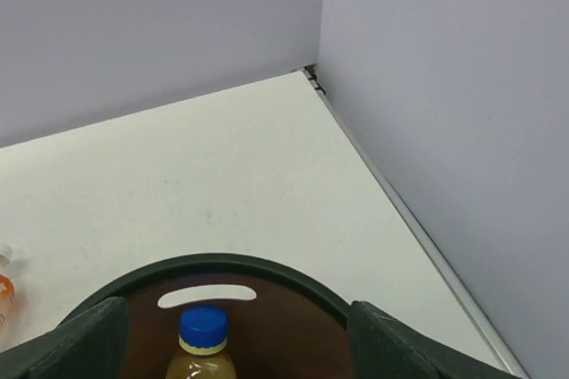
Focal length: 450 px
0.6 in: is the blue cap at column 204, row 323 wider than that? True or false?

true

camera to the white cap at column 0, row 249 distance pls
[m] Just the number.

0.539

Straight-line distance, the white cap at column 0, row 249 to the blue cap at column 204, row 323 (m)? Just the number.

0.381

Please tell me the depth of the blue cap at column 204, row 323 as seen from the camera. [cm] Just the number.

27.7

